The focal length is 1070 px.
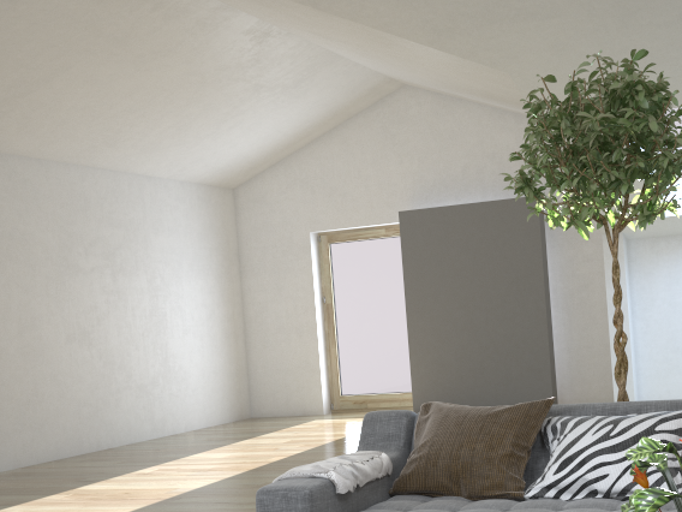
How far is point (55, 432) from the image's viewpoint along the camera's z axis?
1003 centimetres

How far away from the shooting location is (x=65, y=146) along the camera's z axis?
10220mm

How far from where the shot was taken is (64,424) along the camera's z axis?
10.1 m

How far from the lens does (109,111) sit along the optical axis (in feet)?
32.5

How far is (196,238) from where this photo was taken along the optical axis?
1236 centimetres

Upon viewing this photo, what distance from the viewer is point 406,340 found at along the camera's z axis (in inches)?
485

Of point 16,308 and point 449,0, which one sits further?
point 16,308

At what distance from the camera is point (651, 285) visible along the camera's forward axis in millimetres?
10039

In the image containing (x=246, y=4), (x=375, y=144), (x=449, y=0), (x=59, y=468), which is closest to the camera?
(x=449, y=0)

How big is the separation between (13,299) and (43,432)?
1.22 meters

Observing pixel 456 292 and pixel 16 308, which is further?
pixel 456 292

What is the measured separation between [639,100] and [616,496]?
144 cm

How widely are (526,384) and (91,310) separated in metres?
4.46

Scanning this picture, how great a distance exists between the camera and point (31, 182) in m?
10.1

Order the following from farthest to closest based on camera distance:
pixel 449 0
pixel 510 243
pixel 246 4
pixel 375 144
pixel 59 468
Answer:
pixel 375 144, pixel 510 243, pixel 59 468, pixel 246 4, pixel 449 0

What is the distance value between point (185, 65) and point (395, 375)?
179 inches

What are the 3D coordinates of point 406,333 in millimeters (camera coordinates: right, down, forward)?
(759, 899, 12335)

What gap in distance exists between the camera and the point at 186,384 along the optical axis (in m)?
11.9

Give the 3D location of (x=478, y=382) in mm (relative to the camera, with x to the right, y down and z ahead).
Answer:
(1479, 1365, 11362)

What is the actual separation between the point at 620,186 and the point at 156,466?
230 inches

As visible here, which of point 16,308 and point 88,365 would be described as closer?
point 16,308

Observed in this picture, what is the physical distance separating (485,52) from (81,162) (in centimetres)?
473

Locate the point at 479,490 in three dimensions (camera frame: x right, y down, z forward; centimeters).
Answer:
(47, 80, 357)
